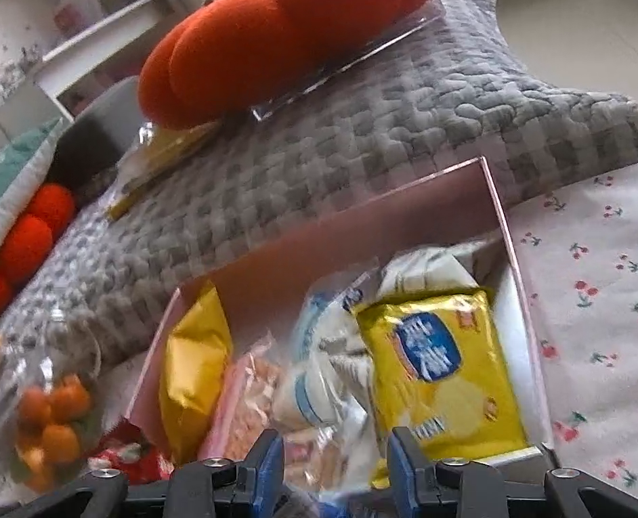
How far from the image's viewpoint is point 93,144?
32.28 inches

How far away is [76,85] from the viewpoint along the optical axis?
1.670 metres

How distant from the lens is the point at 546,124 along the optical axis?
0.297 m

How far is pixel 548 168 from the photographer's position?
302 millimetres

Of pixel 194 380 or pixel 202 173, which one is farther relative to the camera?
pixel 202 173

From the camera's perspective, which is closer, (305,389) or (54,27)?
(305,389)

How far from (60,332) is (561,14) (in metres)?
1.605

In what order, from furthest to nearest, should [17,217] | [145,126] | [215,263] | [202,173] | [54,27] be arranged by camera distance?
[54,27], [17,217], [145,126], [202,173], [215,263]

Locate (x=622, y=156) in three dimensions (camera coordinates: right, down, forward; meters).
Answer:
(0.198, -0.073, 0.286)

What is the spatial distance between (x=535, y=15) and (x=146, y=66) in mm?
1422

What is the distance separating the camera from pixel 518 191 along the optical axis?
0.312 m

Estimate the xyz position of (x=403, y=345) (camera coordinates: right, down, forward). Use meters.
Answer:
(0.034, 0.035, 0.200)

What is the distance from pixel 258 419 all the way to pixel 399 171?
7.30 inches

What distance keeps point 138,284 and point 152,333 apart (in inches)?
1.84

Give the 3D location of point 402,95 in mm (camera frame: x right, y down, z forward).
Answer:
(61, -124, 363)

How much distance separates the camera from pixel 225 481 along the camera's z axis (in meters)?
0.093

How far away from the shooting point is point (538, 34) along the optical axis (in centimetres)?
132.1

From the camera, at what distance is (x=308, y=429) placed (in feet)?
0.798

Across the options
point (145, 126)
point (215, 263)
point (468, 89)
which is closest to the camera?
point (468, 89)

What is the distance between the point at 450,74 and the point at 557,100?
89mm

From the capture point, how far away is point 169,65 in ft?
1.506

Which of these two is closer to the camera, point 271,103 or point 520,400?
point 520,400

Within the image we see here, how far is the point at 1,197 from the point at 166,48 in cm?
41.0
